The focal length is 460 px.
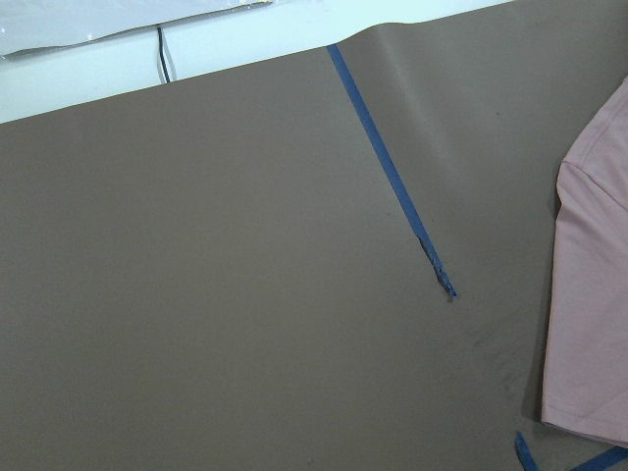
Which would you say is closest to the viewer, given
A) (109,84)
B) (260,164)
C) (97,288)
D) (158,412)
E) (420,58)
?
(158,412)

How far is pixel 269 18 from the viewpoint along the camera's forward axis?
1.814ft

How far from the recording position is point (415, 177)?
0.389m

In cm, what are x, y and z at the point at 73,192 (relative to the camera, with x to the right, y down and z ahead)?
(-18.6, -3.5, 35.2)

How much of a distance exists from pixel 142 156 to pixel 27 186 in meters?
0.088

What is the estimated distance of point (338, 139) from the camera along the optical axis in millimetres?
393

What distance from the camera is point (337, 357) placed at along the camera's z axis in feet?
1.089

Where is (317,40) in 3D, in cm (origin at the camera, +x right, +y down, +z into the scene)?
(0.4, -23.8, 55.0)

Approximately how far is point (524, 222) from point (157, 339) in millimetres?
307

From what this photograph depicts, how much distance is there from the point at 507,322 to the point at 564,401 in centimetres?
6.8

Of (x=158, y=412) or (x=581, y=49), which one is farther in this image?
(x=581, y=49)

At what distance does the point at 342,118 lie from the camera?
15.76 inches

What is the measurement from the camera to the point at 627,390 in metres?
0.346

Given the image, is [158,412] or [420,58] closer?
[158,412]

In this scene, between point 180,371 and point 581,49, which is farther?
point 581,49

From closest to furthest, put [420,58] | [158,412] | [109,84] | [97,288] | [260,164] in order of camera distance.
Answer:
[158,412] < [97,288] < [260,164] < [420,58] < [109,84]

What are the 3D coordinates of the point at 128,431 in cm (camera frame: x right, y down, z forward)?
(-12.4, 12.8, 30.2)

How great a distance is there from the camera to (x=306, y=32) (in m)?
0.552

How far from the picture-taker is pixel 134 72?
50.2 cm

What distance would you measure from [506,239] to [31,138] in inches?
15.49

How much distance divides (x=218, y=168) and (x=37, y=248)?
0.146 metres

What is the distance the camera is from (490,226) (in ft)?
1.249

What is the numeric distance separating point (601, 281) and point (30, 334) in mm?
438
